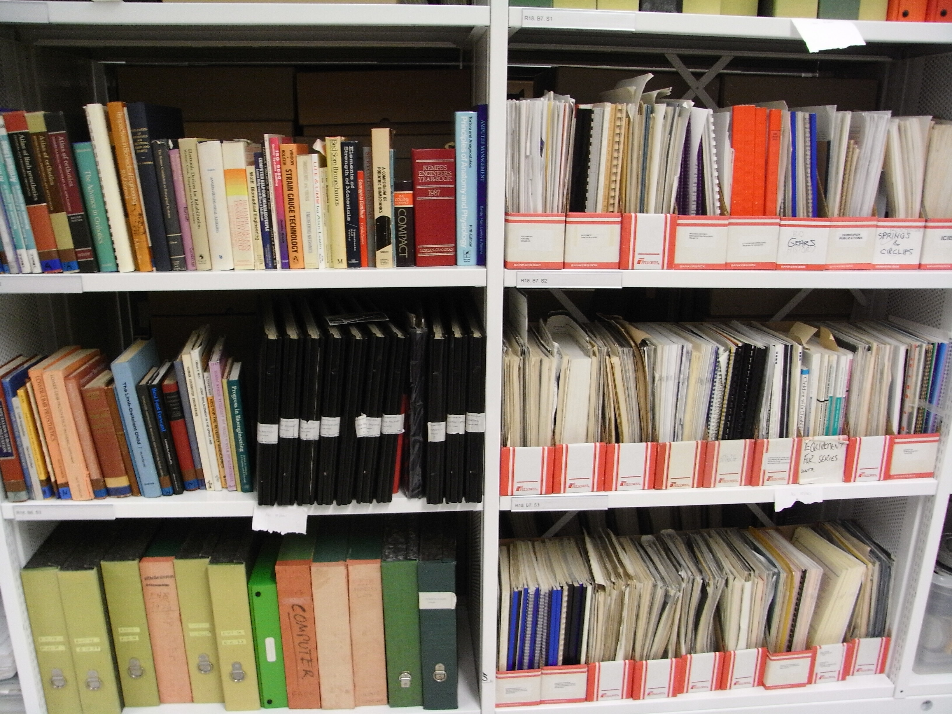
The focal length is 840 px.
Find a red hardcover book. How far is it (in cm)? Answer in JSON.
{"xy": [179, 431], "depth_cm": 163.2}
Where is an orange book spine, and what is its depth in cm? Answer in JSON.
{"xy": [130, 184], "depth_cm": 151.1}
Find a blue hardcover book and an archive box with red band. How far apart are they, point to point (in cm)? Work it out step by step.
Blue hardcover book: pixel (482, 178), depth ~ 153.5 cm
Archive box with red band: pixel (592, 240), depth ~ 155.5 cm
Gap in the image plane ~ 23.2 cm
Depth gap = 155.5 - 153.5 = 2.0 cm
Straight-line distance = sqrt(gap in the image plane**2 + depth gap**2) = sqrt(23.2**2 + 2.0**2) = 23.3 cm
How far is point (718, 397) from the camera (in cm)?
168.2
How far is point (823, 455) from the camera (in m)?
1.71
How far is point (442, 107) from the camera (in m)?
1.86
